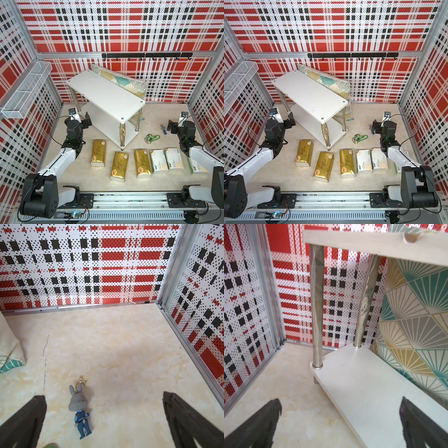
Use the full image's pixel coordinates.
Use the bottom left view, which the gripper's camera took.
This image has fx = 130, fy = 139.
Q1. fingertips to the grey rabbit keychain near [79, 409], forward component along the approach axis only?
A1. Roughly 8.5 centimeters.

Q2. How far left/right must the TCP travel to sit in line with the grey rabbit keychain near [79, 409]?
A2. Maybe 4.4 centimeters left.

